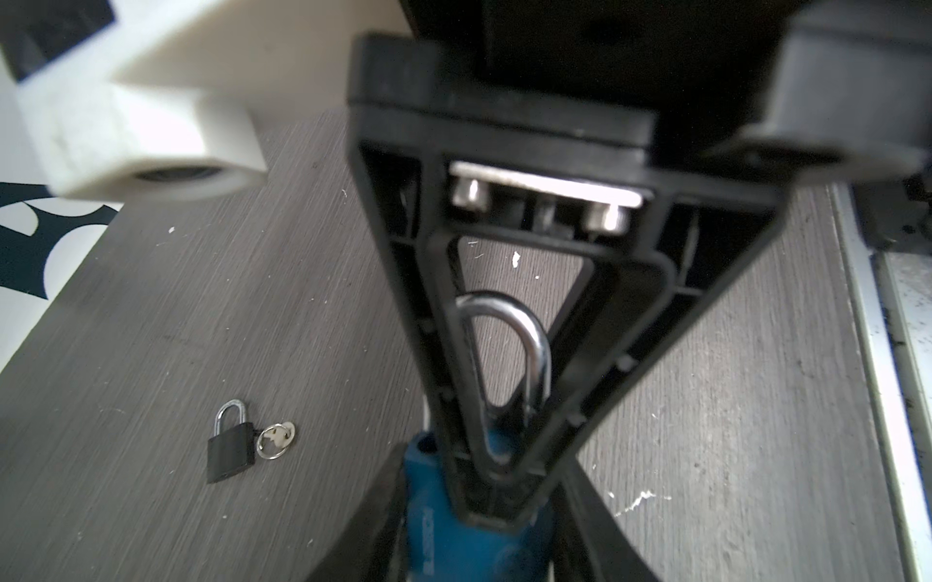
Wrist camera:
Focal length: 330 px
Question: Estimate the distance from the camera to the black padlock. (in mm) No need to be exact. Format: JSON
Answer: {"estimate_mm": 235}

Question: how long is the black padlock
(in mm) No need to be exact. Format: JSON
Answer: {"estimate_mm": 55}

